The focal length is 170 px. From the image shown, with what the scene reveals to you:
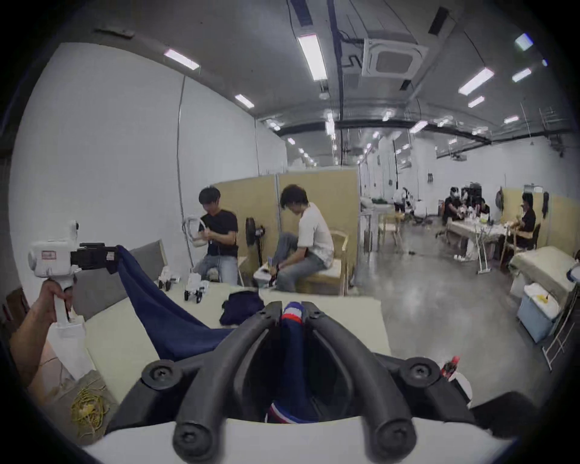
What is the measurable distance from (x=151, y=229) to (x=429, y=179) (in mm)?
8432

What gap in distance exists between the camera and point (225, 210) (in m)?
1.703

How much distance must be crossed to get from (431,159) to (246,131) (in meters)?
7.087

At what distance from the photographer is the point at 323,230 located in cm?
154.9

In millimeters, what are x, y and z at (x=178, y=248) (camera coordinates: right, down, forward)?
(-1379, 204, 1841)

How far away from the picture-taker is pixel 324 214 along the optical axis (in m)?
1.996

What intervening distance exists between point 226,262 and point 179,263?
2.520ft

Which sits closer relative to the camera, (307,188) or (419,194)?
(307,188)

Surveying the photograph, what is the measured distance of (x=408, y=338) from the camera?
1.038 meters

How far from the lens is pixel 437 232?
366.5 centimetres

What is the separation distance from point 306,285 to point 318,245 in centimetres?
39.2

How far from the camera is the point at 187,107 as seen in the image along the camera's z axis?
67.83 inches

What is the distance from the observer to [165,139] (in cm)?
151.7

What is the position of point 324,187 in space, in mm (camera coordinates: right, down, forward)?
(403, -522, 1921)

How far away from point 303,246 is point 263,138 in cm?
396.9

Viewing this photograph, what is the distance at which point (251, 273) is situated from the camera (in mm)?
2283

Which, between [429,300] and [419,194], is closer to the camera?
[429,300]

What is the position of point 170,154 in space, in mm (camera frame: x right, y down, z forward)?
(-1461, -950, 1634)

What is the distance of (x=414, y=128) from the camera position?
4375 millimetres

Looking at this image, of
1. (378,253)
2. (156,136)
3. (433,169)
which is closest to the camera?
(156,136)

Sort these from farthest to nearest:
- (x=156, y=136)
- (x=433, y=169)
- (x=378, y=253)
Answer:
(x=433, y=169) → (x=378, y=253) → (x=156, y=136)

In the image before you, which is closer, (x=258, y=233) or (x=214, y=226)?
(x=214, y=226)

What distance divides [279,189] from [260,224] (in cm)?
51.6
